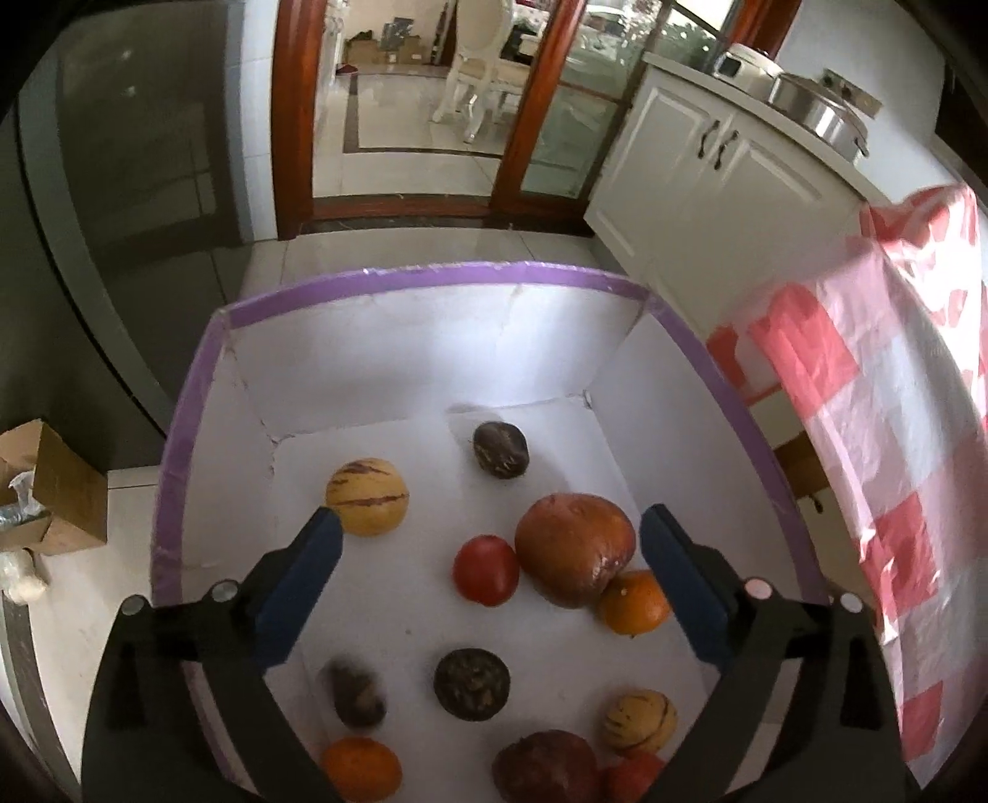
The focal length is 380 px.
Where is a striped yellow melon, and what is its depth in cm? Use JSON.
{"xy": [368, 496], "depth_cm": 17.8}
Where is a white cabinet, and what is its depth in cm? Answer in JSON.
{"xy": [711, 173], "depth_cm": 70.3}
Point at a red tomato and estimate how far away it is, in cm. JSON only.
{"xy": [486, 569], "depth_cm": 18.1}
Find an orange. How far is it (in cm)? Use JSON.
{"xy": [633, 603], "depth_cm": 18.2}
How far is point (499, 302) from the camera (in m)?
0.20
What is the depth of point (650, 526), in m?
0.10
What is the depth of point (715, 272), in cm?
77.8
